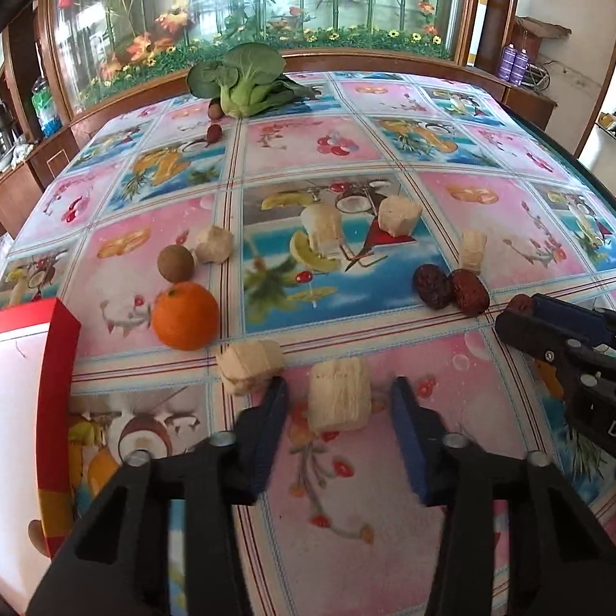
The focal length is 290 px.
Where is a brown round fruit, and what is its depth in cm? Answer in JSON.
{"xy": [176, 264], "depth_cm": 14.7}
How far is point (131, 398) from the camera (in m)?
0.12
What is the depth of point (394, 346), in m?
0.14
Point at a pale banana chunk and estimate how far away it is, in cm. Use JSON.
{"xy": [339, 401], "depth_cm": 10.4}
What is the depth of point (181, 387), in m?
0.12
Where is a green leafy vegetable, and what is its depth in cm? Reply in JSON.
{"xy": [244, 86], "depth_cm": 25.9}
